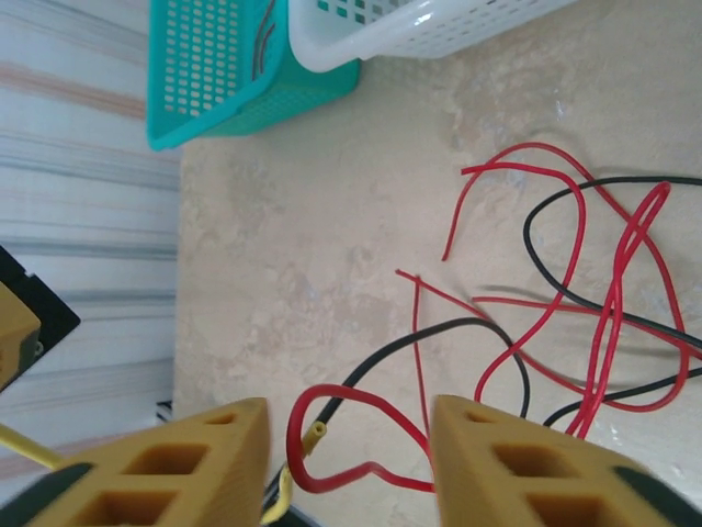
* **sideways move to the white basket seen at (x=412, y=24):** right by 0.028 m
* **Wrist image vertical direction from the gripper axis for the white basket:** up
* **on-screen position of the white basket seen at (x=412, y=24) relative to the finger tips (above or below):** above
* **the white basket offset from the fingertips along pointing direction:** 0.164 m
